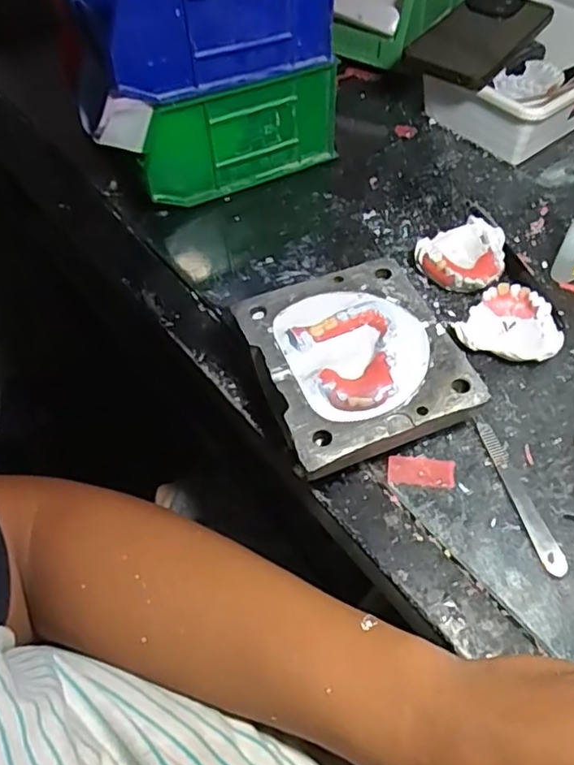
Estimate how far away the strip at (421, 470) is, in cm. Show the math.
Edges: (386, 468), (454, 475)
Actual size ~ 4.1 cm
Size in pixels = sqrt((454 - 386)**2 + (475 - 468)**2) = 68 px
Focal length ~ 610 px
Distance = focal length * actual size / size in pixels = 610 * 4.1 / 68 = 36.8 cm
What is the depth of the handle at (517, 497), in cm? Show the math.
Edges: (484, 421), (562, 577)
Actual size ~ 10.2 cm
Size in pixels = sqrt((562 - 484)**2 + (577 - 421)**2) = 174 px
Distance = focal length * actual size / size in pixels = 610 * 10.2 / 174 = 35.8 cm
